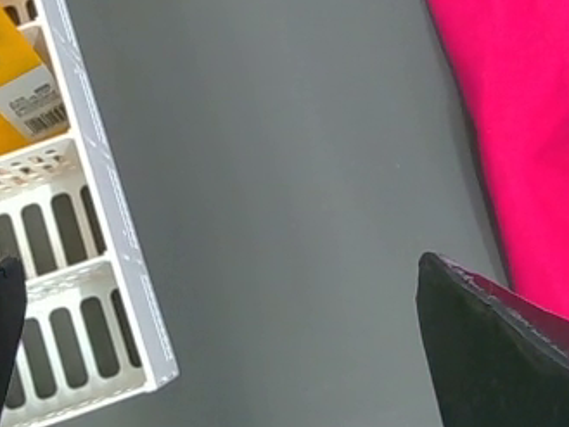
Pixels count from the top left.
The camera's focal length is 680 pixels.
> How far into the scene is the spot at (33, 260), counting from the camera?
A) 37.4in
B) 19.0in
B
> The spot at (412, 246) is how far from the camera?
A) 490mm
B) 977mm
A
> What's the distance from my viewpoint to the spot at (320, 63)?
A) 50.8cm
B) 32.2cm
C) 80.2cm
A
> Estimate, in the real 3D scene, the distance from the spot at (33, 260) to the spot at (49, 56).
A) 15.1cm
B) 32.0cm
A
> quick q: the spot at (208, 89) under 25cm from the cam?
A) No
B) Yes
A
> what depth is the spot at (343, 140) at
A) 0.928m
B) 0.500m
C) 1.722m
B
